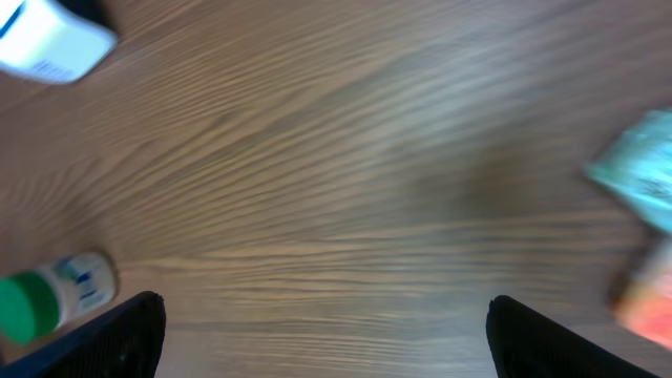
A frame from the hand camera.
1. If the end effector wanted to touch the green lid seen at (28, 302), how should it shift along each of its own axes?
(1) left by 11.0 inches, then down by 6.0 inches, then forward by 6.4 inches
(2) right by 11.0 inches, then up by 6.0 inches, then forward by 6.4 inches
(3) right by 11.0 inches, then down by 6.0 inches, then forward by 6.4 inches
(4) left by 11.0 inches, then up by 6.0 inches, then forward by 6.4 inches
1
